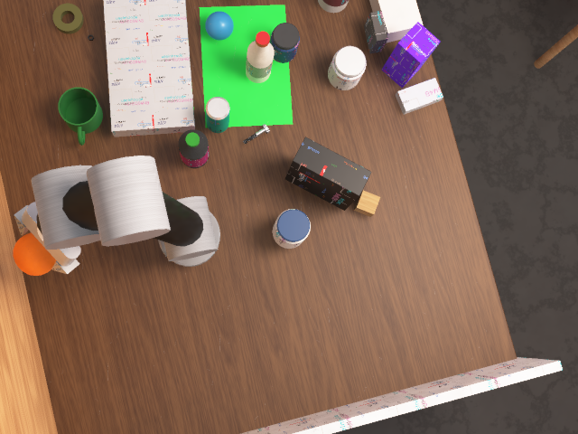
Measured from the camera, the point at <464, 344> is 2.0 m away.
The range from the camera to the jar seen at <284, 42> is 1.9 m.
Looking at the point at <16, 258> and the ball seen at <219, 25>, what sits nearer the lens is the point at <16, 258>.
